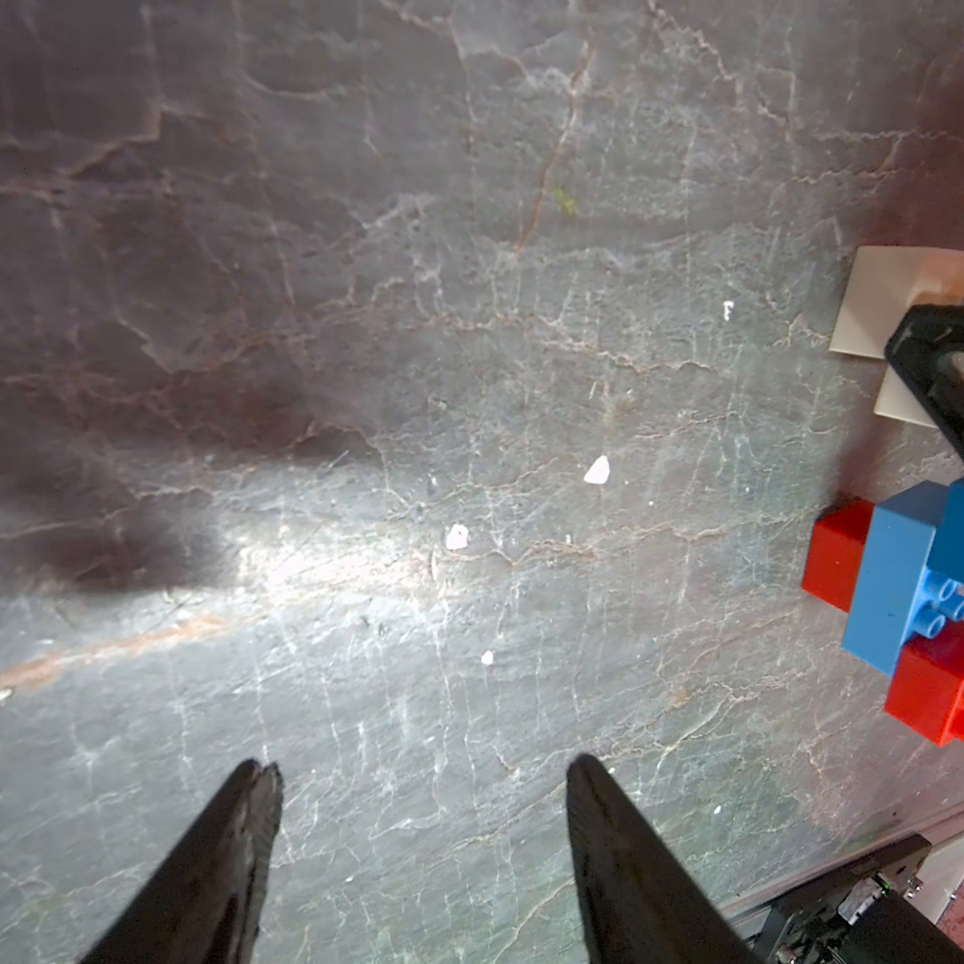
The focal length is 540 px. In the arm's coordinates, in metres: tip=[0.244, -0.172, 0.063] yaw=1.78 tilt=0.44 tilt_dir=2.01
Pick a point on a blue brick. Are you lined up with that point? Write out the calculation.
Blue brick: at (908, 600)
Where the gripper would land: (333, 619)
Offset right in the image ≈ 0.202 m
Offset up in the image ≈ -0.027 m, ignoring height (the point only appears above the landing spot because of the viewpoint)
Image right, in the arm's axes = (cos(yaw), sin(yaw)) = (cos(1.78), sin(1.78)) = (-0.208, 0.978)
Image up, in the arm's axes = (-sin(yaw), cos(yaw)) = (-0.978, -0.208)
Move = offset right · image right + offset up · image up = 0.202 · (-0.208, 0.978) + (-0.027) · (-0.978, -0.208) = (-0.016, 0.203) m
Goal = tip + move = (0.244, -0.172) + (-0.016, 0.203) = (0.228, 0.031) m
Length of the move = √((-0.016)² + 0.203²) = 0.204 m
Lined up (within 0.02 m)? 0.204 ≥ 0.02, so no
